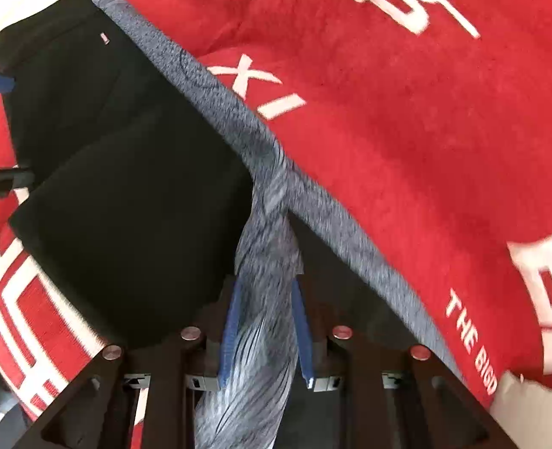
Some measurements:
Prompt: Along the viewing direction, how far away is the surface at (374, 124)?
1. 23.1 cm 2. 13.0 cm
Response: 1

Prompt: How far away does the surface at (258, 25) sit from the point where this was shot?
1. 22.5 cm 2. 47.1 cm
Response: 1

Prompt: Give me the depth of the surface at (476, 238).
1. 11.7 cm 2. 22.3 cm 3. 42.2 cm
Response: 2

